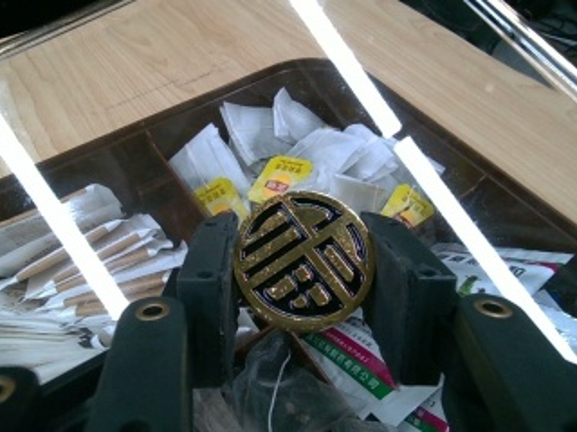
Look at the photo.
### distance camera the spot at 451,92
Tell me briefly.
Roughly 33 cm.

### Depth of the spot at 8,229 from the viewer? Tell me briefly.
Maybe 17 cm.

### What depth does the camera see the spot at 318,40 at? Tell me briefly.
About 37 cm.

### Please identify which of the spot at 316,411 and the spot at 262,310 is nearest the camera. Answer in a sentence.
The nearer one is the spot at 262,310.

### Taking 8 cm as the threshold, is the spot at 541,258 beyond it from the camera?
Yes.

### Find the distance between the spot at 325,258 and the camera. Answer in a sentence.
It's roughly 9 cm from the lens.

